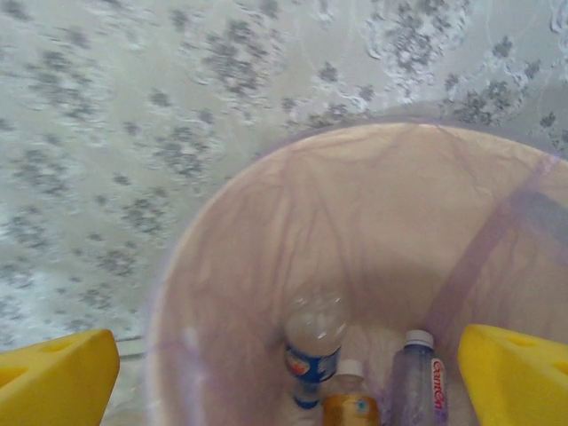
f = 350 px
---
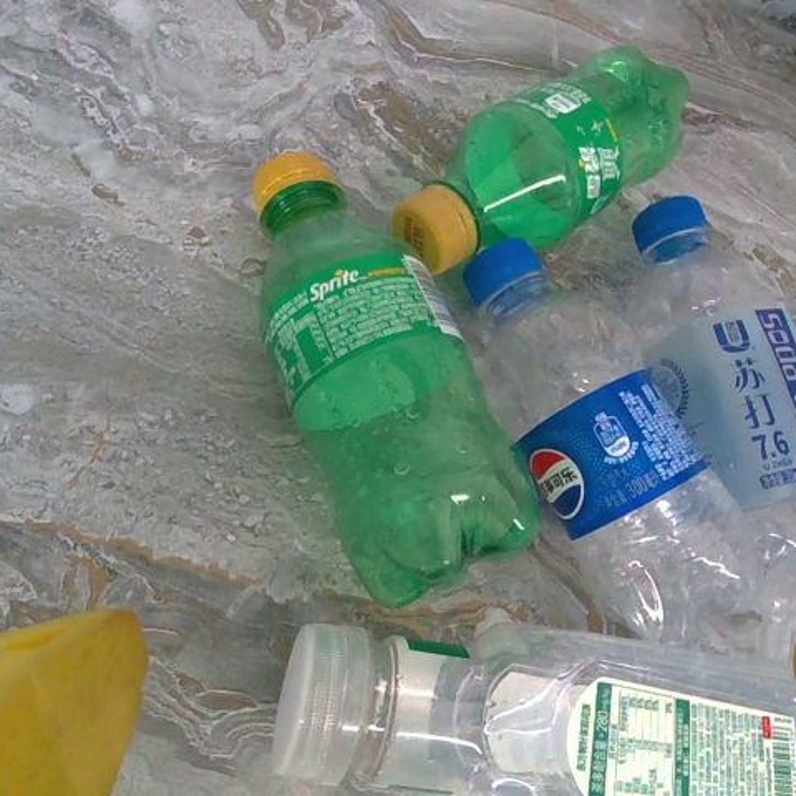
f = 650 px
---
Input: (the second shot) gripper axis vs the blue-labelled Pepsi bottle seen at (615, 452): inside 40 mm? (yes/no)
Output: No
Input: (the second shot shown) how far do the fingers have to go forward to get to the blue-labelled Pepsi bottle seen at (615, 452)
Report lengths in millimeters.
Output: 120 mm or so.
